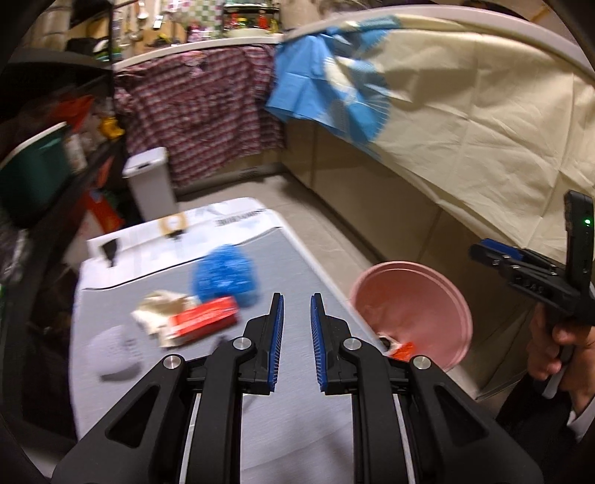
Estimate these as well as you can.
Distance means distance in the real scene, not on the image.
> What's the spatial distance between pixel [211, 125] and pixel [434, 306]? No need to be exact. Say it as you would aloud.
one hundred fourteen centimetres
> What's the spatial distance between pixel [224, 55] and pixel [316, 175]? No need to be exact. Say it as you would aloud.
seventy-four centimetres
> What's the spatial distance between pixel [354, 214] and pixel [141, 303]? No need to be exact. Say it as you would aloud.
seventy centimetres
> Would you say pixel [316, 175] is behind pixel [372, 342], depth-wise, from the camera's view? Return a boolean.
true
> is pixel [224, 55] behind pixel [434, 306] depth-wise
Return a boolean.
true
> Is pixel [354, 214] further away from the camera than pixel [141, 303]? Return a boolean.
true
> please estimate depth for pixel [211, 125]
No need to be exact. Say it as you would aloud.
ninety-five centimetres
